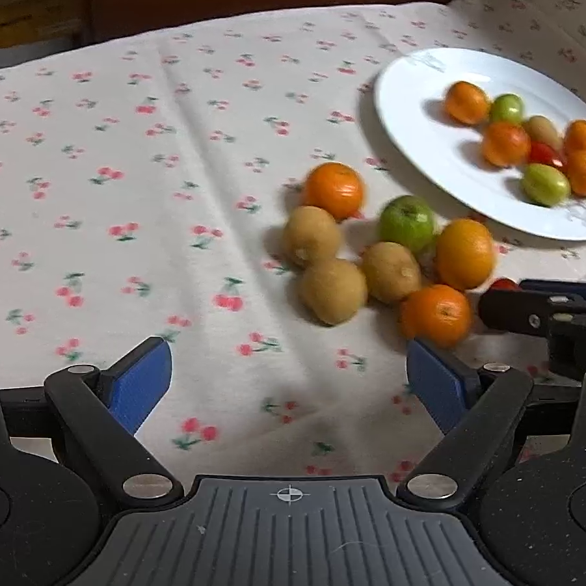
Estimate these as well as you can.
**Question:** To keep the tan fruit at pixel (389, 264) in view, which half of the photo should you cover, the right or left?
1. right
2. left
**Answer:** 2.

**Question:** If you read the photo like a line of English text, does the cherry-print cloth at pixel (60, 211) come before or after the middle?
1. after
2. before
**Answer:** 2.

